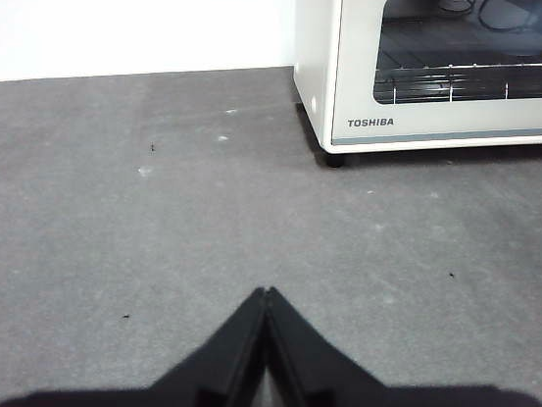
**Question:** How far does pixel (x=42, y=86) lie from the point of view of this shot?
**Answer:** Roughly 24.3 in.

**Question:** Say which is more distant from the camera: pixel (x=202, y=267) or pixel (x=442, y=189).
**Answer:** Looks like pixel (x=442, y=189).

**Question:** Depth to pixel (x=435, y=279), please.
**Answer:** Somewhere near 11.7 in.

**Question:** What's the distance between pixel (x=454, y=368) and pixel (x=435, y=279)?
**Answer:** Looks like 2.7 in.

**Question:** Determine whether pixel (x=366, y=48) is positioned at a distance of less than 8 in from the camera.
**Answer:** no

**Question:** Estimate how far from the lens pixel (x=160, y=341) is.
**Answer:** It's roughly 10.0 in from the lens.

